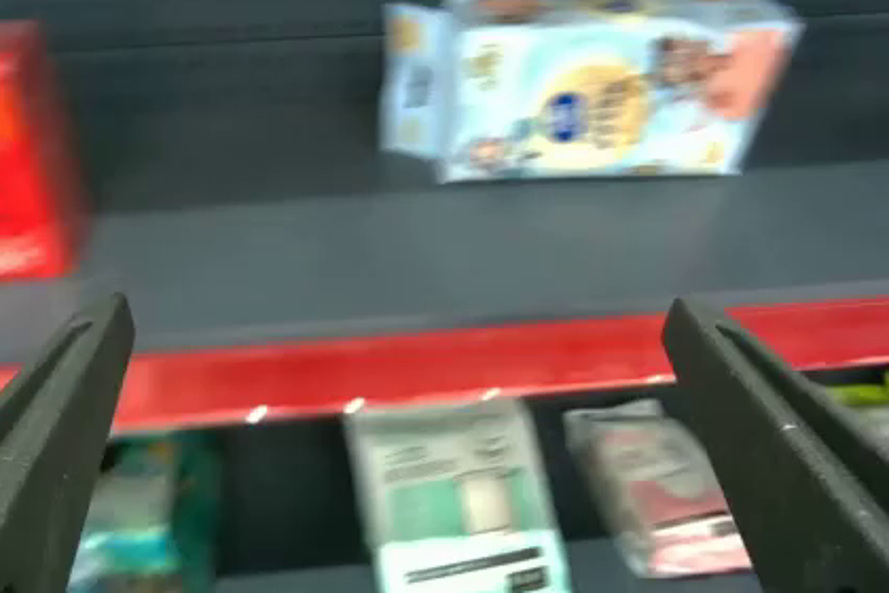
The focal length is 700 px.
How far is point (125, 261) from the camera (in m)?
0.45
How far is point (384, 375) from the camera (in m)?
0.39
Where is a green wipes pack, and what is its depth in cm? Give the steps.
Position in the image: (458, 513)
Opposite edges: (367, 531), (547, 490)
Size in the image = sqrt((547 - 367)**2 + (531 - 490)**2) = 185 px
True size ~ 18.7 cm
Distance from the camera = focal length * true size / size in the image = 700 * 18.7 / 185 = 70.8 cm
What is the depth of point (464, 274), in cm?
42.2
